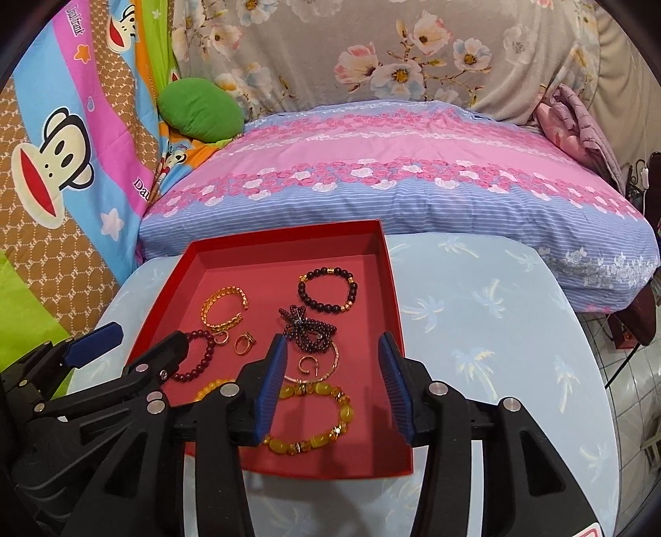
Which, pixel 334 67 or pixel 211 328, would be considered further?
pixel 334 67

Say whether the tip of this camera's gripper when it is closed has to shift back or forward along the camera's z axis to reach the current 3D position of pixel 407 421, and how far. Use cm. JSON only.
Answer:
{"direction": "back", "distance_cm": 6.2}

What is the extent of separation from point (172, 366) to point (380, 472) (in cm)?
15.0

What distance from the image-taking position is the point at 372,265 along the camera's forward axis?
28.5 cm

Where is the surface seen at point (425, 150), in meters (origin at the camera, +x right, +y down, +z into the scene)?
(0.196, -0.269, 0.466)

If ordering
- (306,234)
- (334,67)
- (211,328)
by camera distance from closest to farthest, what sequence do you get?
(211,328)
(306,234)
(334,67)

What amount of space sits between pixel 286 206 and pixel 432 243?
208 millimetres

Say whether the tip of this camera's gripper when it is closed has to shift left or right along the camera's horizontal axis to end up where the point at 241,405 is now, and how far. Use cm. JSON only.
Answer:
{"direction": "left", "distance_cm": 3.1}

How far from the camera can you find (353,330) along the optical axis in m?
0.230

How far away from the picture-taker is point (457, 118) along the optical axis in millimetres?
697

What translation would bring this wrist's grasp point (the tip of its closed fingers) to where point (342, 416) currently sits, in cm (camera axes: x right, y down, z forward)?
(0.7, 6.5, 4.0)

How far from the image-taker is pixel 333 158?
1.543 feet

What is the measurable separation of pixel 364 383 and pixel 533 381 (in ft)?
0.502

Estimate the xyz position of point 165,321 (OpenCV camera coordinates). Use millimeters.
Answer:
(-181, 48, 234)

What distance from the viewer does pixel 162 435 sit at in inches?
2.00

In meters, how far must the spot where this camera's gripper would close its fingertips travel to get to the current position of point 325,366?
0.087

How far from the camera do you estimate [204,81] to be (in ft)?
2.079

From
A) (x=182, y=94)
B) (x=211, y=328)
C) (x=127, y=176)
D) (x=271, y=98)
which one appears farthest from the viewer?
(x=271, y=98)

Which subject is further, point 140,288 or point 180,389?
point 140,288

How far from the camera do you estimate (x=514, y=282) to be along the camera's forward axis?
23.6 centimetres

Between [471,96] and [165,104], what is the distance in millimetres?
1143

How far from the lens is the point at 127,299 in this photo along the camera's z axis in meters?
0.310

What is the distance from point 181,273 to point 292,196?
19.3 centimetres

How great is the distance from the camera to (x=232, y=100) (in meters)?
0.741

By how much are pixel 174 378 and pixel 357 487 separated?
0.193 meters

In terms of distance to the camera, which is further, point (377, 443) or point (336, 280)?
point (336, 280)

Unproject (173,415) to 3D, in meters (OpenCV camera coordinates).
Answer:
(-0.052, 0.046, 0.064)
